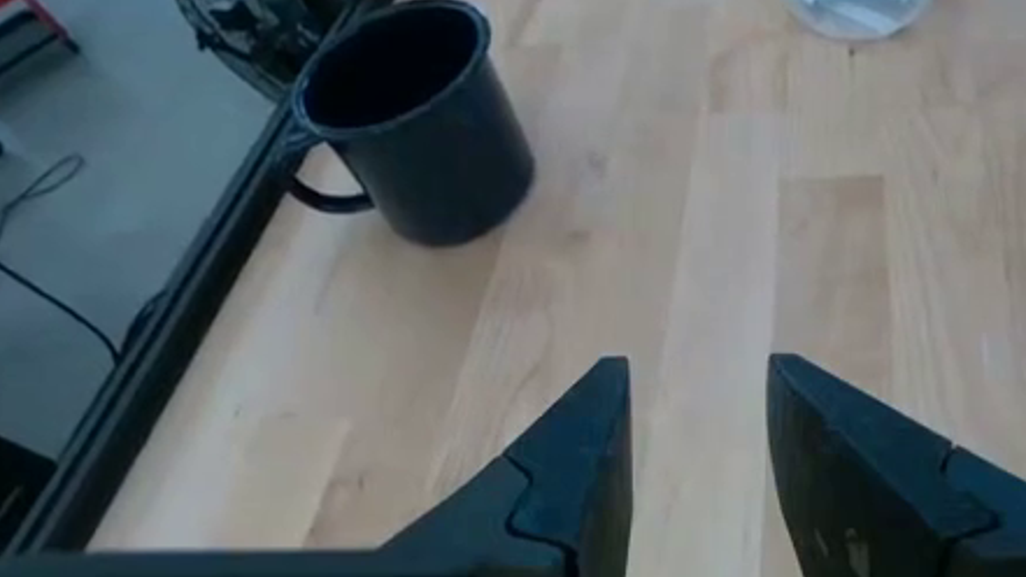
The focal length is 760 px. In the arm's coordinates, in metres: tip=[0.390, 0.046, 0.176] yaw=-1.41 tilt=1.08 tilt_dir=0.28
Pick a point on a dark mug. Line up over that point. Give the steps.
Dark mug: at (412, 119)
Going straight down, the gripper lands: below the picture
Gap right in the picture ≈ -0.128 m
Gap up in the picture ≈ 0.203 m
Picture right, in the arm's axes = (cos(yaw), sin(yaw)) = (cos(-1.41), sin(-1.41)) = (0.160, -0.987)
Picture up, in the arm's axes = (-sin(yaw), cos(yaw)) = (0.987, 0.160)
Move = gap right × picture right + gap up × picture up = -0.128 × (0.160, -0.987) + 0.203 × (0.987, 0.160) = (0.180, 0.159) m
New position = tip + move = (0.390, 0.046) + (0.180, 0.159) = (0.570, 0.205) m
Length of the move = √(0.180² + 0.159²) = 0.240 m
Lined up before the move (within 0.02 m)? 0.240 ≥ 0.02, so no
